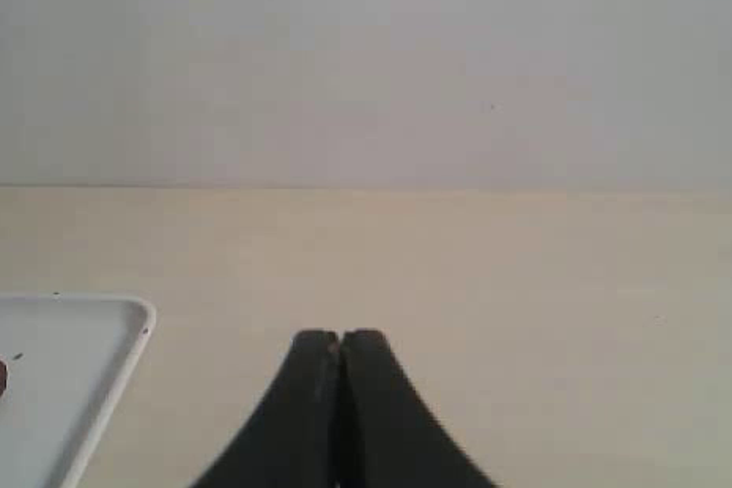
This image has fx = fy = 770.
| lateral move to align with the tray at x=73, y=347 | Left by 16.0 cm. |
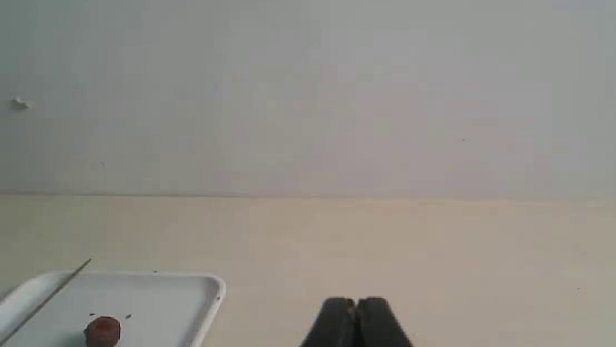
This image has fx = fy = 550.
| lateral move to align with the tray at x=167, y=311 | Left by 15.9 cm. |
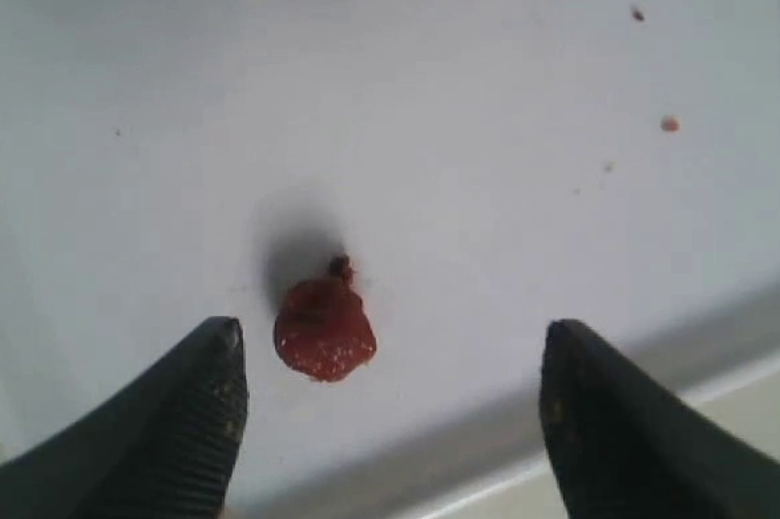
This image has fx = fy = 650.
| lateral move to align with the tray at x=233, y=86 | Left by 4.2 cm. |
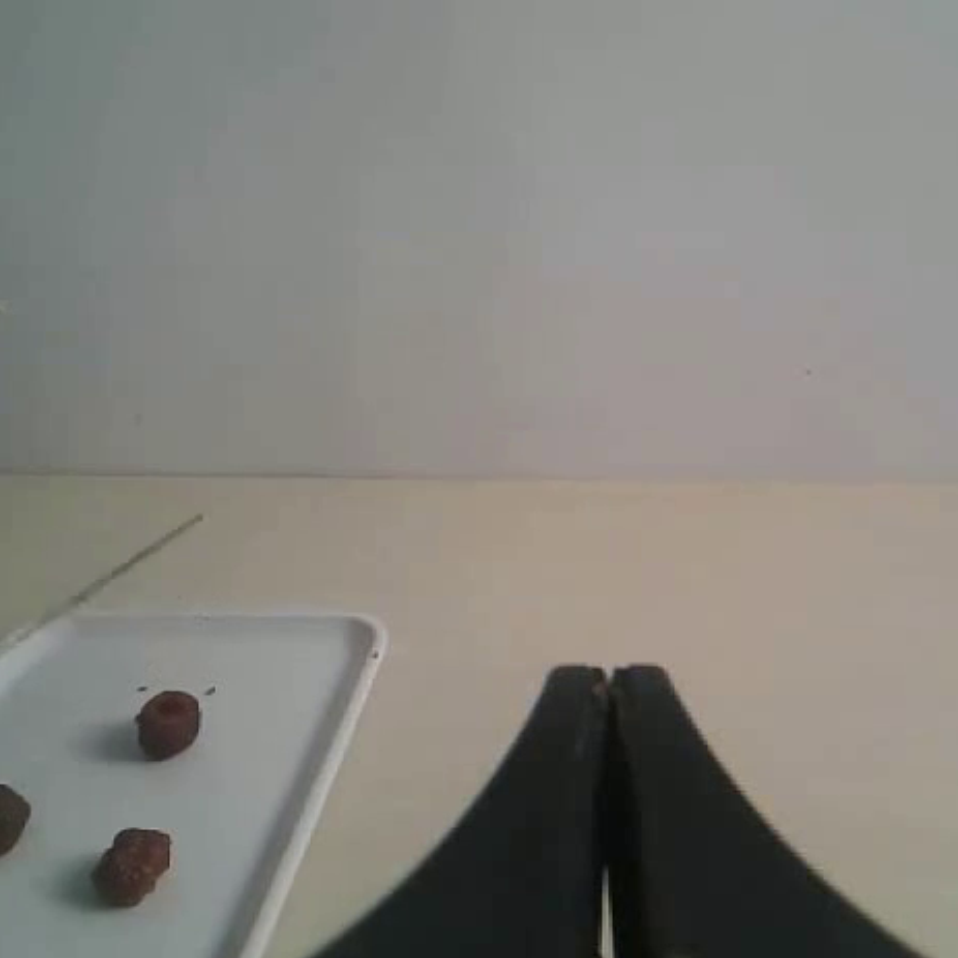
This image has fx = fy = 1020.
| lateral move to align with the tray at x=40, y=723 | Left by 24.8 cm. |
